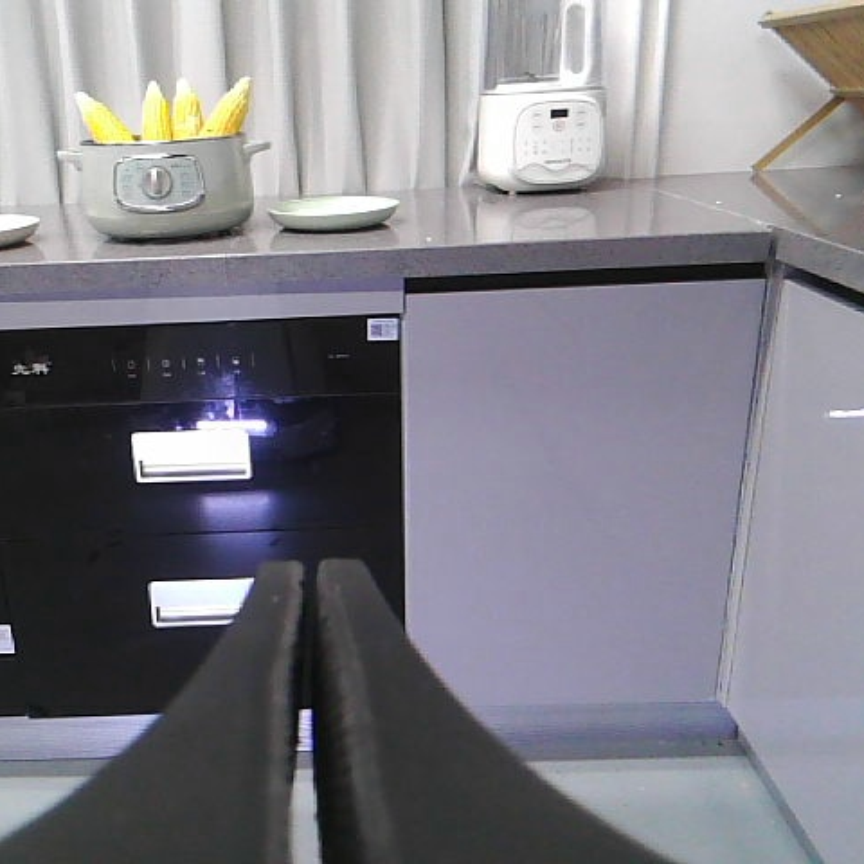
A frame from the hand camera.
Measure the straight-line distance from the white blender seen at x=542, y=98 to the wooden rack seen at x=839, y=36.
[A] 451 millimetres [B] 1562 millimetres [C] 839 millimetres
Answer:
A
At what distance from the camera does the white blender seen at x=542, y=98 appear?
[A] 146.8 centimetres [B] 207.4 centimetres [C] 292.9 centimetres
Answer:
A
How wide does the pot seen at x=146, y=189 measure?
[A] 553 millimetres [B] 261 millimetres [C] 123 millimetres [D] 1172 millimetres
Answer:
C
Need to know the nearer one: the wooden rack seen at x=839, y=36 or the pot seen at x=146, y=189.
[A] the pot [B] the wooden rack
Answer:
A
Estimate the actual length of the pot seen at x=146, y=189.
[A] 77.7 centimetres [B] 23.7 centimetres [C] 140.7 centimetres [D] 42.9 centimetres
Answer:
B
